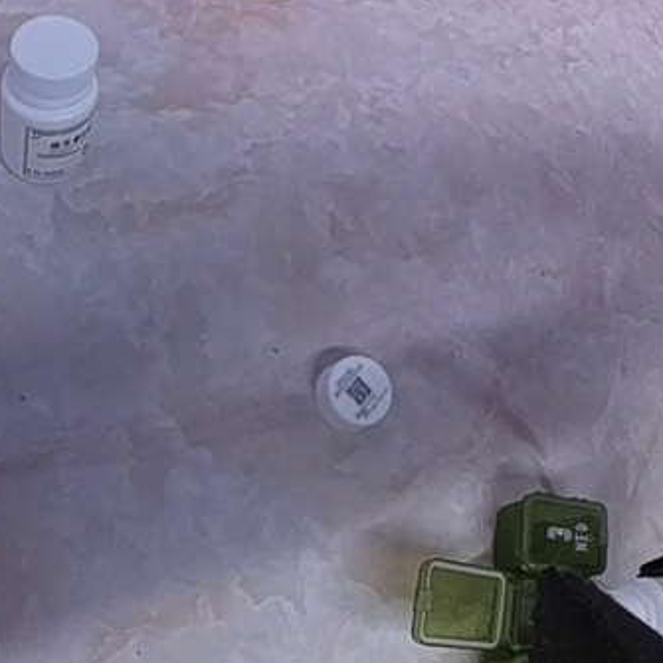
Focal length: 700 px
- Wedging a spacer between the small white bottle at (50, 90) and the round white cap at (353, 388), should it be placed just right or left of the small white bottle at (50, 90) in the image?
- Right.
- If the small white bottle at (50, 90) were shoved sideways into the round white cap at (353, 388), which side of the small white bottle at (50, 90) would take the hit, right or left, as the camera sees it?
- Right.
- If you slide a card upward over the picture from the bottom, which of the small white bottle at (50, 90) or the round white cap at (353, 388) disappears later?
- The small white bottle.
